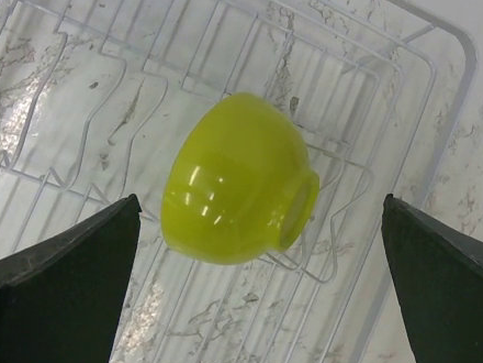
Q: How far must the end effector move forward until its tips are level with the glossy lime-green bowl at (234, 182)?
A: 54 mm
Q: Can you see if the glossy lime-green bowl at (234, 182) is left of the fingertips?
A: yes
